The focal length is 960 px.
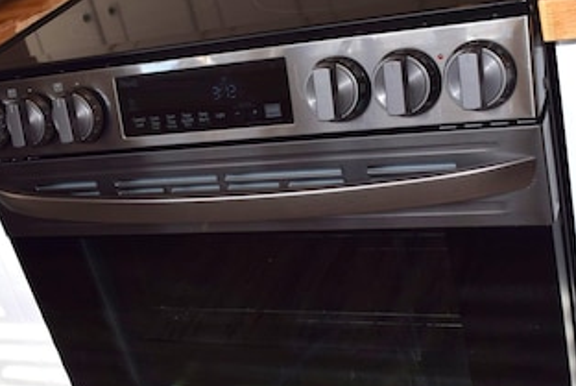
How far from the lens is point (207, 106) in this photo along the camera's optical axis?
1233 mm

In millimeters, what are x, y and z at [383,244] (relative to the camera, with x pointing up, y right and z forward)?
(-67, 122, 1257)

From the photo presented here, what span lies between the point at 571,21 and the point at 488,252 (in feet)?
0.94

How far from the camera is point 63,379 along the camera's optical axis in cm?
177

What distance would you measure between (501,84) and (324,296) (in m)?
0.41

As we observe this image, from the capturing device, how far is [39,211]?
1.39m

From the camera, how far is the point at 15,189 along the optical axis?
1.41m

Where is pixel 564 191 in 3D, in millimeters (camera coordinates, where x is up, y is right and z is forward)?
(1, 341, 1237)

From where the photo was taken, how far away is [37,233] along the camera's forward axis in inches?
57.0

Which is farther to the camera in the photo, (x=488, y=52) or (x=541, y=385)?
(x=541, y=385)

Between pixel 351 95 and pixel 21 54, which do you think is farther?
pixel 21 54

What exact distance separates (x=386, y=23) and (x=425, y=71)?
0.07m

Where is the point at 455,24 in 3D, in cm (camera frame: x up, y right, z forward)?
(18, 18, 110)

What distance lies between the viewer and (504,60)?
1.08 m

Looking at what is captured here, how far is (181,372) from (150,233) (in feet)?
0.95

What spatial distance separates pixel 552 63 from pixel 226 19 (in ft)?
1.35

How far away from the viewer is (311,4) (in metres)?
1.24

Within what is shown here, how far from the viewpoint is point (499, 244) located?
1191 mm

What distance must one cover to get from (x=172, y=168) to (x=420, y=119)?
344 millimetres

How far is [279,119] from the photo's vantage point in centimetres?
120
